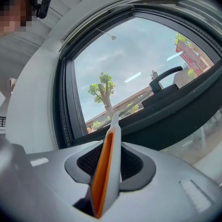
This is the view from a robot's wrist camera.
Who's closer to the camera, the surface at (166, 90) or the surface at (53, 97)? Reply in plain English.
For the surface at (166, 90) versus the surface at (53, 97), closer to the camera is the surface at (166, 90).
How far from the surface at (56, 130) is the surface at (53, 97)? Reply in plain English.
The vector from the surface at (53, 97) to the surface at (56, 130) has a length of 21.0 cm.
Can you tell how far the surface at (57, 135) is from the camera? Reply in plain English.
From the lens, the surface at (57, 135) is about 26.4 cm away.
